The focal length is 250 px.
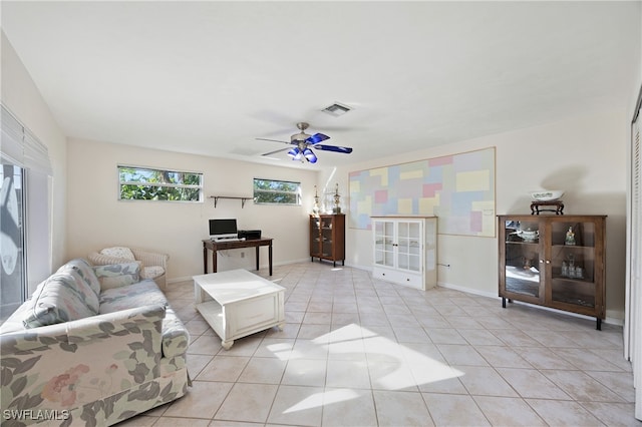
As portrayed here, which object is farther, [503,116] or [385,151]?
[385,151]

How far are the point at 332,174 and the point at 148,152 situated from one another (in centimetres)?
369

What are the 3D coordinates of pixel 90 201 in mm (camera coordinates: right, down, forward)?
(-3458, -173, 3740)

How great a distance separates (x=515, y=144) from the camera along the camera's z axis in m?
3.39

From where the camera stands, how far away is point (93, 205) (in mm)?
3764

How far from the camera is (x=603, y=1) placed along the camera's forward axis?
1335 mm

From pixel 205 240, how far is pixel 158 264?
2.87 ft

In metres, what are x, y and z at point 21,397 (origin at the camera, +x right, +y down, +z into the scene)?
(-1.46, 0.90, 1.21)

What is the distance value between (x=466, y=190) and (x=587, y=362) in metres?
2.39

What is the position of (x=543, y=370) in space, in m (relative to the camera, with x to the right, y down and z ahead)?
(1.76, 1.25, 1.98)

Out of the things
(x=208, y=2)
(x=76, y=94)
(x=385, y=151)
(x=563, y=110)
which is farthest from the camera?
(x=385, y=151)

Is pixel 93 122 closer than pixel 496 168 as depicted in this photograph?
Yes

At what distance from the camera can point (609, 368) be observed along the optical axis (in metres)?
1.99

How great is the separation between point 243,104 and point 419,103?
1787 millimetres

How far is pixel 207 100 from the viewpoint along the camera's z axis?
7.98 ft

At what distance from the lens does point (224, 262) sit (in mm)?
4941

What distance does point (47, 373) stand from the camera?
1.27m

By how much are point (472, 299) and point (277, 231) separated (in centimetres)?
398

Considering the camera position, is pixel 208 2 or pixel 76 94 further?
pixel 76 94

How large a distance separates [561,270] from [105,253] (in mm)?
5983

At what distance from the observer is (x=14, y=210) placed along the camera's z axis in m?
2.18

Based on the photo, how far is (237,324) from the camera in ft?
7.75

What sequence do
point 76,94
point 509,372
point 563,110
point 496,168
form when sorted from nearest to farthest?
point 509,372
point 76,94
point 563,110
point 496,168
